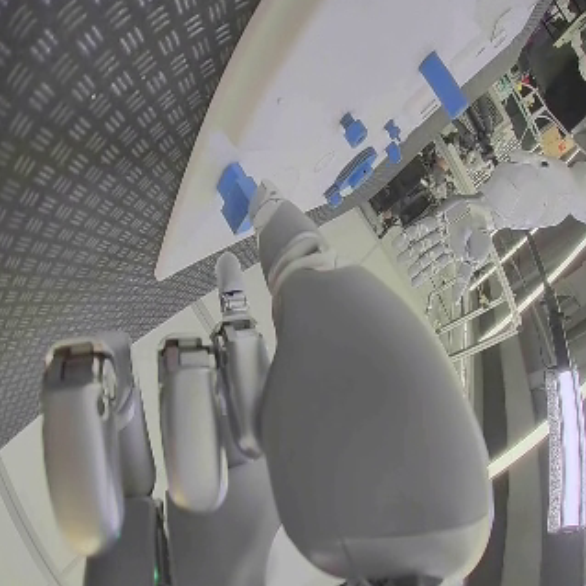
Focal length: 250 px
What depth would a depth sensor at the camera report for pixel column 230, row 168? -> 0.126 m
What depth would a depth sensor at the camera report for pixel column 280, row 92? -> 0.087 m
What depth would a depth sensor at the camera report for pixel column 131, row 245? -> 0.125 m
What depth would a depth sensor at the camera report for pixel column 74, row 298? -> 0.112 m
